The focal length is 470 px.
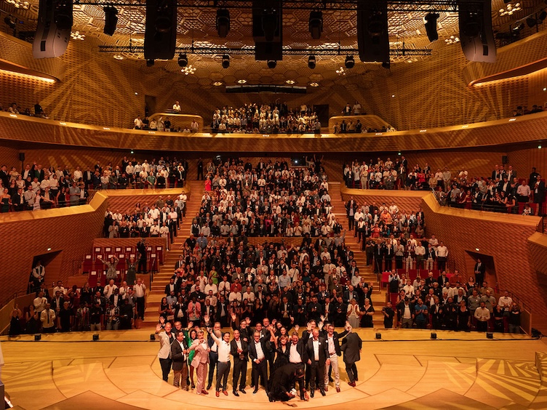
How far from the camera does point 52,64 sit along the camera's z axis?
1927 cm

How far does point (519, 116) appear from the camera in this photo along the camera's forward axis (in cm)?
1700

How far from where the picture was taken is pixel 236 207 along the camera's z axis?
17.8m

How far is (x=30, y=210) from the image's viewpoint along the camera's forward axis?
47.9 ft

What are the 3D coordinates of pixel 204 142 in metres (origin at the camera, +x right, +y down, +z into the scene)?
(-3.63, -3.33, 24.98)

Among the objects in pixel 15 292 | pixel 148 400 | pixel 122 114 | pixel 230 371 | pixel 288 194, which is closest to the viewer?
pixel 148 400

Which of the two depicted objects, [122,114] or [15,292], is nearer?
[15,292]

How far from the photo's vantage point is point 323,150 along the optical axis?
81.9ft

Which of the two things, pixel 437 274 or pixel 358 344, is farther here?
pixel 437 274

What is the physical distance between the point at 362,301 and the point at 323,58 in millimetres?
13614

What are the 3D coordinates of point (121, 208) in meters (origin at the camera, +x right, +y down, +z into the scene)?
(-6.12, 0.16, 19.14)

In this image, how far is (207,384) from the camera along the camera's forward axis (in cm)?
870

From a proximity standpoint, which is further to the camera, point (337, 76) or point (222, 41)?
point (337, 76)

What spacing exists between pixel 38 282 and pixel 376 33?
12.2 meters

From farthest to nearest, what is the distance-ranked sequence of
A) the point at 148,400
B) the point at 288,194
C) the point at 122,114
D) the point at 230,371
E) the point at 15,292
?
the point at 122,114
the point at 288,194
the point at 15,292
the point at 230,371
the point at 148,400

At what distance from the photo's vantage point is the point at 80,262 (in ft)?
54.1

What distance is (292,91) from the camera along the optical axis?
2736 centimetres

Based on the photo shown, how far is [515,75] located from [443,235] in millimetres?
7408

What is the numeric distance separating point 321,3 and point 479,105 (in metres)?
12.0

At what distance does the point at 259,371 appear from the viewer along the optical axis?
8.58 meters

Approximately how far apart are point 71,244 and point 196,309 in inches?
262

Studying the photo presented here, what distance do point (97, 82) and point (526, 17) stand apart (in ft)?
59.5

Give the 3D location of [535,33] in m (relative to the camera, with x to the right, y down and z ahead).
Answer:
(9.00, -5.88, 16.08)
